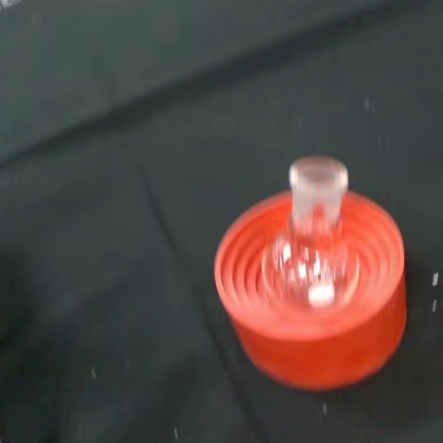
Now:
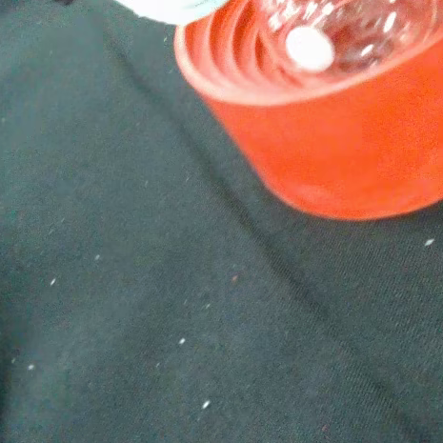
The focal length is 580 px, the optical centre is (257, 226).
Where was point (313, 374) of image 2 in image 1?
out of view
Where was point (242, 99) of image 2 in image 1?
[247, 321]
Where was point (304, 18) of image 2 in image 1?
[286, 275]
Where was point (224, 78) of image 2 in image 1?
[235, 293]
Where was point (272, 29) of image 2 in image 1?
[268, 274]
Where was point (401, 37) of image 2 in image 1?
[333, 298]
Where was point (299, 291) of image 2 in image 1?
[251, 420]
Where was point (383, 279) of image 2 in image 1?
[298, 425]
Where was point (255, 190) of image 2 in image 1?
[235, 347]
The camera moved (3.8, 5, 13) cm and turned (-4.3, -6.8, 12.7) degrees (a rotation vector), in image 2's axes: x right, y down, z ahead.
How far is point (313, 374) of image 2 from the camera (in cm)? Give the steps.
In image 1: out of view, so can't triangulate
Depth by eye ≈ 14.3 cm
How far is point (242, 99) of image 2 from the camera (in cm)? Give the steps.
In image 1: (247, 321)
Lens distortion: small
With the camera's turn undone = (247, 321) rotated by (4.3, 6.8, -12.7) degrees = (332, 270)
Parallax in y = 270 - 99 = 171 px
Pixels from centre = 270 - 226 = 44 px
Depth = (focal length × move down - pixels from centre × move ahead) / parallax = (580 × 5 - 44 × 13) / 171 = (2900 - 572) / 171 = 2328 / 171 = 13.6 cm
